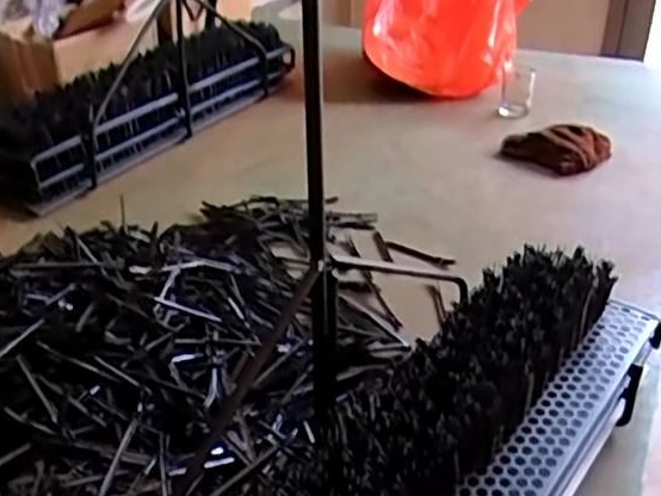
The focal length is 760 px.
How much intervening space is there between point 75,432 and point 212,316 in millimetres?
164

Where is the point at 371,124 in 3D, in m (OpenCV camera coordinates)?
(0.063, -0.189, 1.173)

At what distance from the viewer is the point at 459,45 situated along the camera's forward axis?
4.113ft

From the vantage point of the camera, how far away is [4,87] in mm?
1163

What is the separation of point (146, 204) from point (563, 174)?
1.863ft

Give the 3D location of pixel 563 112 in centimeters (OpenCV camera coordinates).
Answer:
(36.5, -21.2, 120.7)

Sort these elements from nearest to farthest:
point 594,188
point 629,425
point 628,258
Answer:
point 629,425 → point 628,258 → point 594,188

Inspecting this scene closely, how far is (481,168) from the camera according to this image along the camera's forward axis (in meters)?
1.077

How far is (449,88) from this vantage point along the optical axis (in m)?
1.274

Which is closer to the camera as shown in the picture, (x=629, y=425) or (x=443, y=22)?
(x=629, y=425)

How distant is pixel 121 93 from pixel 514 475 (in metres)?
0.755

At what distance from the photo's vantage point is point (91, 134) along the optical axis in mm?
996

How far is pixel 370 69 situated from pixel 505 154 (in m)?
0.315

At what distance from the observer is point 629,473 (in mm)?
611

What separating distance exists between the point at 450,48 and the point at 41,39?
0.642 meters

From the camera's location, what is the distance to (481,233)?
927mm

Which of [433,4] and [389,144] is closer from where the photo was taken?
[389,144]

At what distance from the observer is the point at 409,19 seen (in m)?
1.284

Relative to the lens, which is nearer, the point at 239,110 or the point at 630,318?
the point at 630,318

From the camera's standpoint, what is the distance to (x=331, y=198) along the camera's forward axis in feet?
3.300

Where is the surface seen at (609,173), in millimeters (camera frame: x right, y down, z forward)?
(368, -99, 1019)

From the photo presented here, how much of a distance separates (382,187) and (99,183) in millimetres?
383

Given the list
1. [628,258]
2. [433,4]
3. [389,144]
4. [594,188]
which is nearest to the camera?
[628,258]
